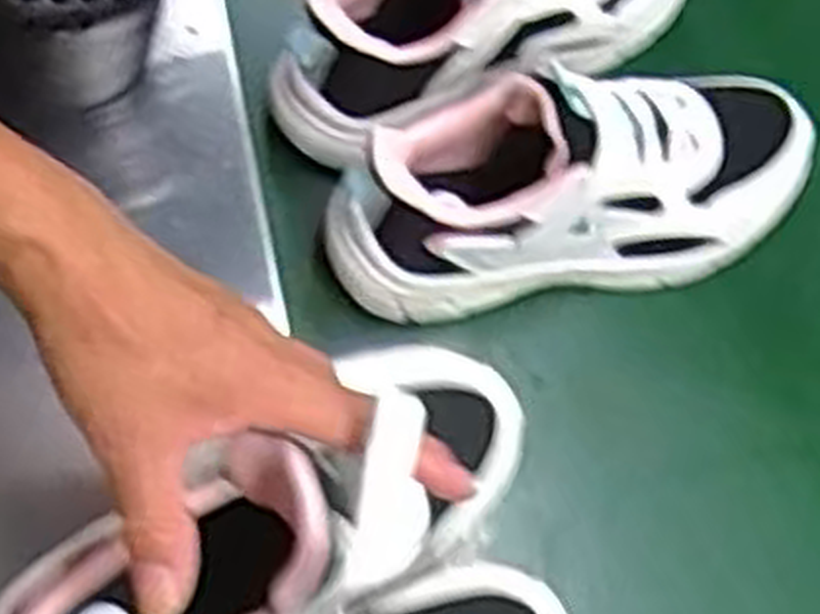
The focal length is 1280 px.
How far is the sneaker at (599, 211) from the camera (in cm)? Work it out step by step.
Opposite edges: (321, 221), (816, 147)
Real span across the view ≈ 25.1 cm
Apparent span = √((816 − 321)² + (221 − 147)²) = 501 px
Depth = focal length × real span / apparent span = 1280 × 25.1 / 501 = 64.1 cm
